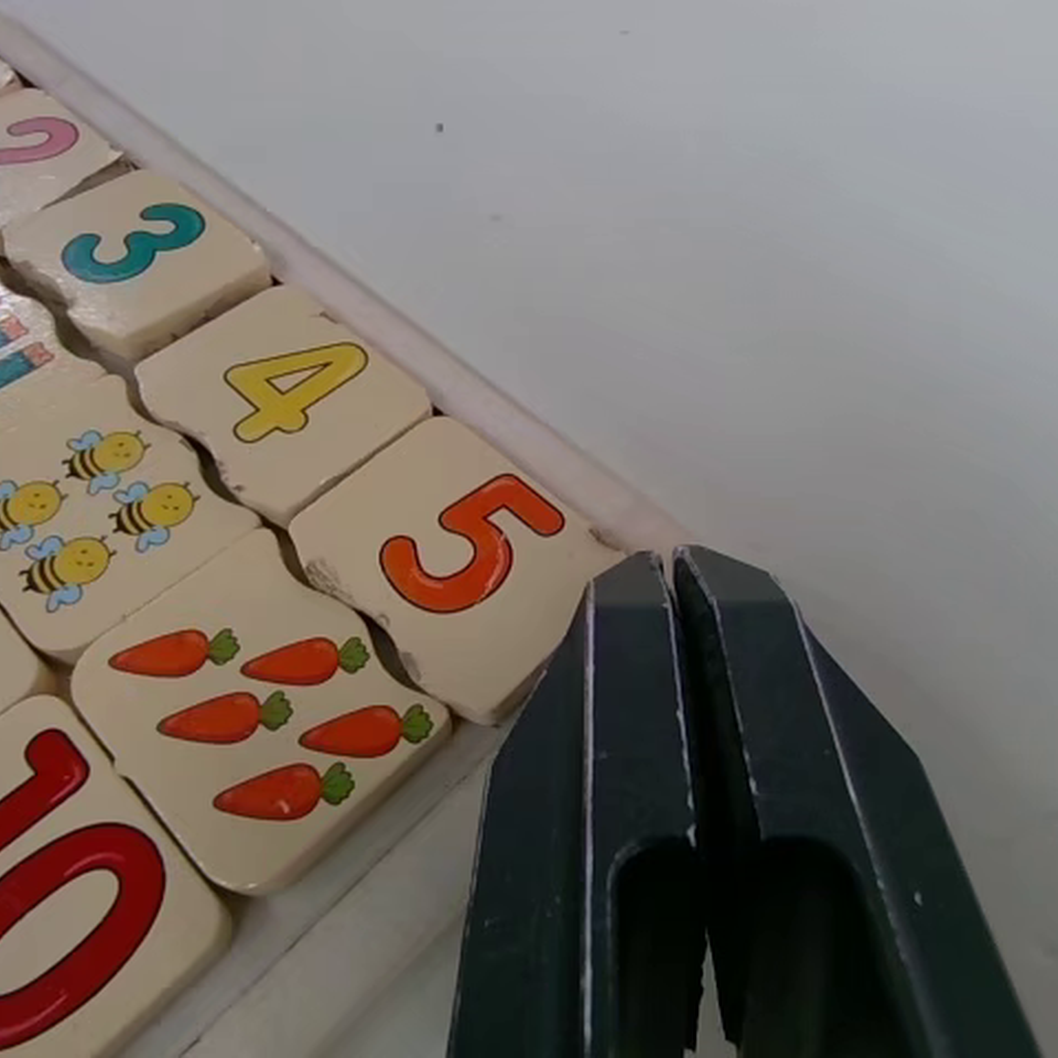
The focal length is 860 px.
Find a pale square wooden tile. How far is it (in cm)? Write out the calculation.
Position in the image: (272, 384)
Edge pixels: (209, 447), (354, 335)
Size in the image = √((354 - 209)² + (447 - 335)²) = 183 px
True size ≈ 2.6 cm
Distance = focal length × true size / size in the image = 860 × 2.6 / 183 = 12.2 cm
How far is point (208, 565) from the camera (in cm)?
10.1
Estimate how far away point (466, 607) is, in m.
0.100
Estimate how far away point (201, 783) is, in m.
0.086
